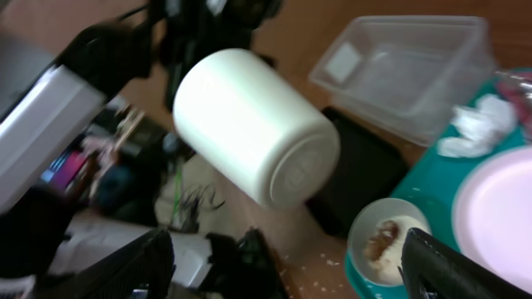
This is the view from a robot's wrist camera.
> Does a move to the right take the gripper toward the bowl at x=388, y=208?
Yes.
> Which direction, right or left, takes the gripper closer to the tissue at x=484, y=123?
Right.
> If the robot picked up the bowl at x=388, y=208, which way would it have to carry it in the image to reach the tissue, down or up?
Up.
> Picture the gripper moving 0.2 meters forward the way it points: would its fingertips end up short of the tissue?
Yes.
